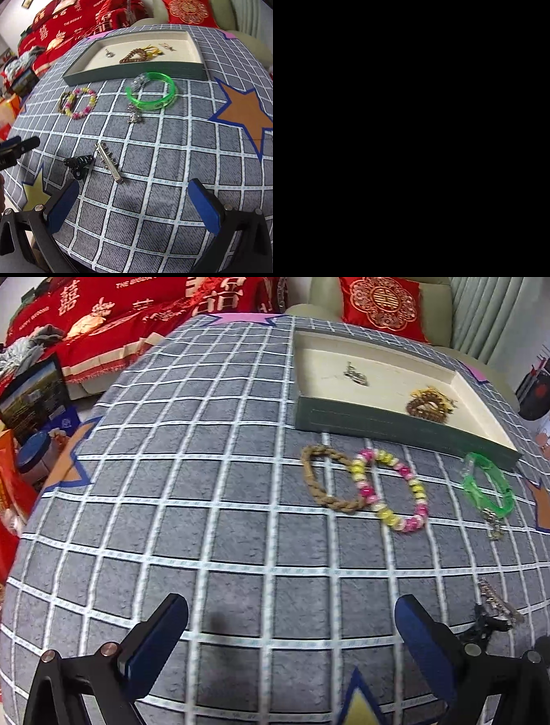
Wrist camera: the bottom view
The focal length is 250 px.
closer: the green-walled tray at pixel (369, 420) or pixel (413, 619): Pixel (413, 619)
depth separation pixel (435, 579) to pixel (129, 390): 11.2 cm
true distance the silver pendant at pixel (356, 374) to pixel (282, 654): 30.2 cm
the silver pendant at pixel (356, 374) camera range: 27.3 cm
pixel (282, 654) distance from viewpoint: 11.6 cm
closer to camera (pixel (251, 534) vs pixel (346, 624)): Pixel (346, 624)
